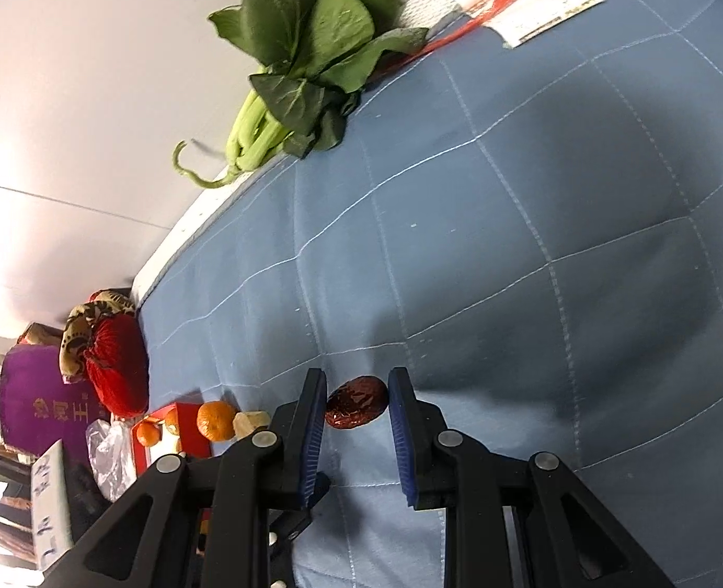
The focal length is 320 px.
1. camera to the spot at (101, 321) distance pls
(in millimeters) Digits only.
386
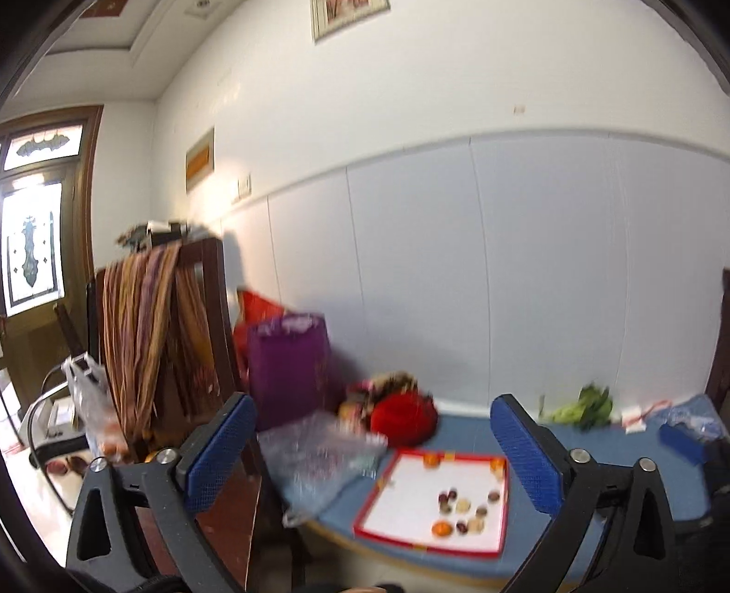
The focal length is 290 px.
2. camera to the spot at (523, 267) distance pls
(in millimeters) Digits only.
630
